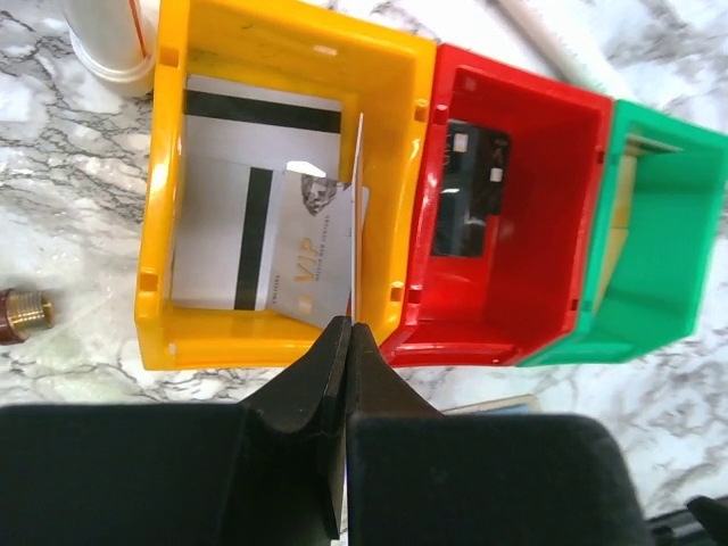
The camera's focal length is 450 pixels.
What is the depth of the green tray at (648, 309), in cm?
31.7
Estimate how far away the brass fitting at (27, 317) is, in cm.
22.0
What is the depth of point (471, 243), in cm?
30.5
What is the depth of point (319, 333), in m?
0.257
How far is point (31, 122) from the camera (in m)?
0.219
